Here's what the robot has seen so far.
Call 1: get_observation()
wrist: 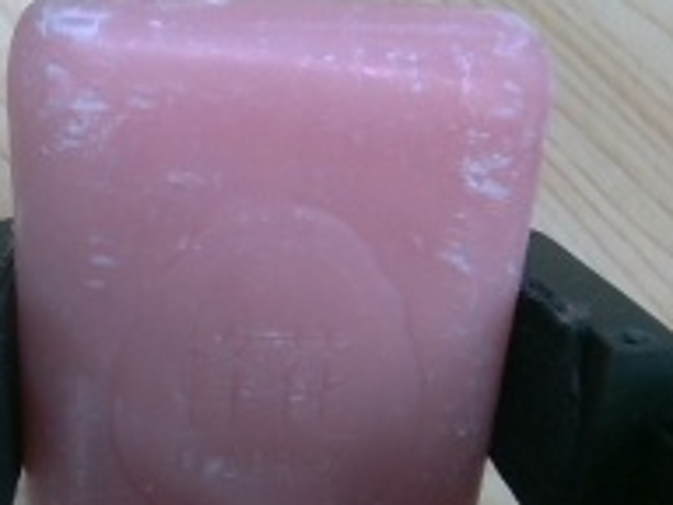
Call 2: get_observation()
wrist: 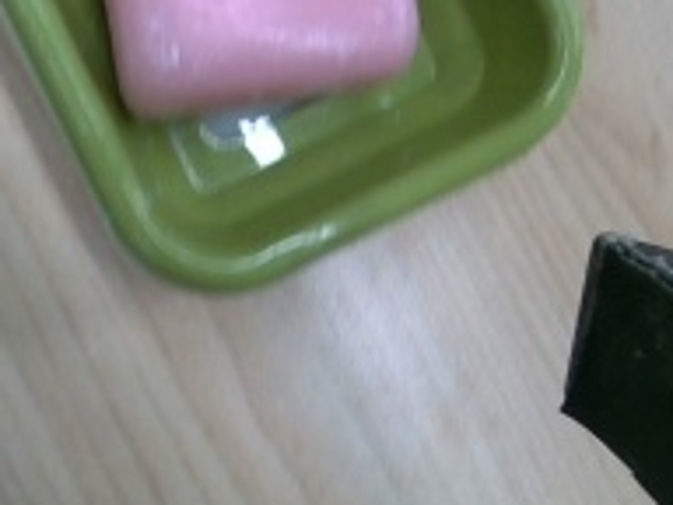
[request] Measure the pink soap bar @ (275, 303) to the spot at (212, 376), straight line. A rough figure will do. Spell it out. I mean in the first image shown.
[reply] One centimetre.
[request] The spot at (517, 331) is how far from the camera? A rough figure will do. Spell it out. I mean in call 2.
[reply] Eighteen centimetres.
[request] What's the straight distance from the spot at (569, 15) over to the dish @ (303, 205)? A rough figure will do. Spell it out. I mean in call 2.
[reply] Five centimetres.
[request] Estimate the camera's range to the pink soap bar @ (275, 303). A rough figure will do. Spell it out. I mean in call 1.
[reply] Seven centimetres.
